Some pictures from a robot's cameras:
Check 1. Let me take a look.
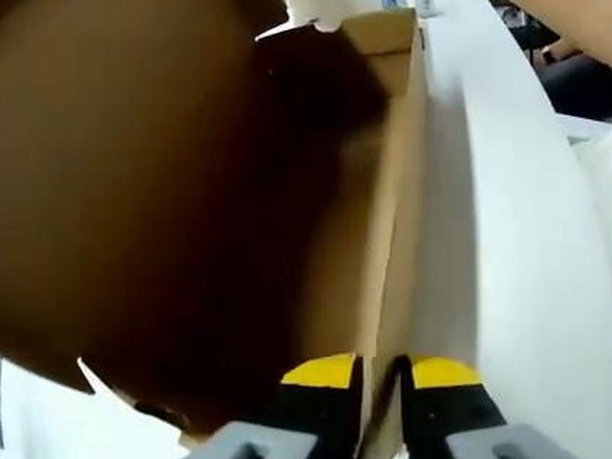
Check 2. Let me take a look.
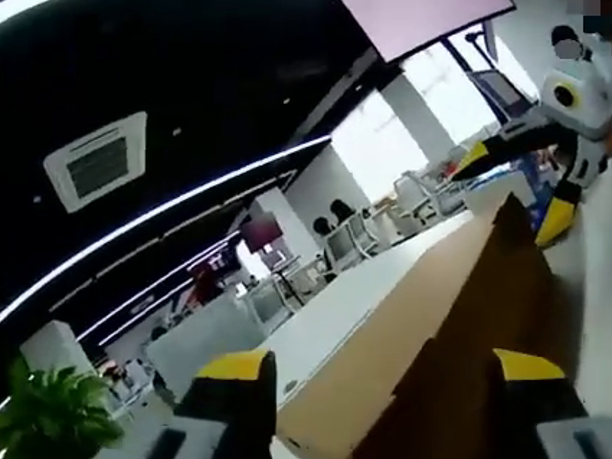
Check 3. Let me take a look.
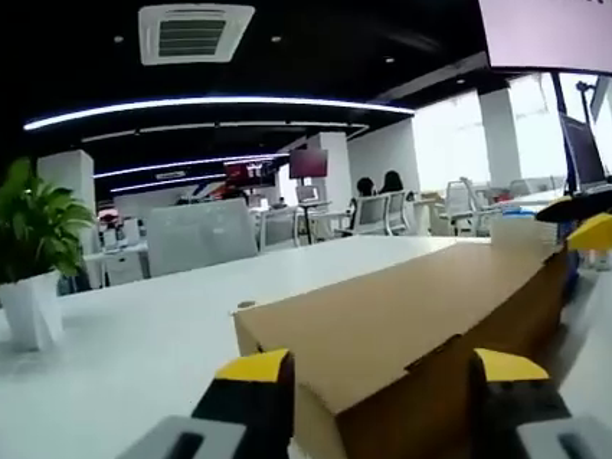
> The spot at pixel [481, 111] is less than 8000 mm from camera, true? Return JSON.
{"estimate": true}
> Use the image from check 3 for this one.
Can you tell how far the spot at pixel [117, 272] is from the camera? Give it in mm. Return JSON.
{"estimate_mm": 2594}
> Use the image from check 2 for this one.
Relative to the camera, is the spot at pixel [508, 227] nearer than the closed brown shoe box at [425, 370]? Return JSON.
{"estimate": false}
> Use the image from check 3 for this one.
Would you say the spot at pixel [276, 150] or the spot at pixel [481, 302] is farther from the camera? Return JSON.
{"estimate": "spot at pixel [276, 150]"}
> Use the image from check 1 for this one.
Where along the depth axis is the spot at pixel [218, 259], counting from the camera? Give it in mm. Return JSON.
{"estimate_mm": 227}
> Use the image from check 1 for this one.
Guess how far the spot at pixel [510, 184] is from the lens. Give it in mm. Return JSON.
{"estimate_mm": 177}
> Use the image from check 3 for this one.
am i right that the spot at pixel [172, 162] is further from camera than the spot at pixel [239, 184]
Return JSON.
{"estimate": true}
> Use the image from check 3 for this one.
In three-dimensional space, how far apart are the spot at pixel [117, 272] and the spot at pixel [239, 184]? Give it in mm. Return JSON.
{"estimate_mm": 1823}
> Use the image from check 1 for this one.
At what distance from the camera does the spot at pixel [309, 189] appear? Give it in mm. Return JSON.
{"estimate_mm": 236}
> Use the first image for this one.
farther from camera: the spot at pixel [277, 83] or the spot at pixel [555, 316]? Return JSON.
{"estimate": "spot at pixel [277, 83]"}
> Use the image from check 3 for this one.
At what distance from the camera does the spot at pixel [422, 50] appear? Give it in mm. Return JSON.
{"estimate_mm": 3320}
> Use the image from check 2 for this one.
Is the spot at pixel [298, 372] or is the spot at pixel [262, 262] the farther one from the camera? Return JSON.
{"estimate": "spot at pixel [262, 262]"}
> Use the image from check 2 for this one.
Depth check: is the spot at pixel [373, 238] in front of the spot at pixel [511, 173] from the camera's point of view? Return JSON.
{"estimate": false}
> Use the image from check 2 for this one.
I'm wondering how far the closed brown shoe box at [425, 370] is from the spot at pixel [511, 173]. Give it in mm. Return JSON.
{"estimate_mm": 309}
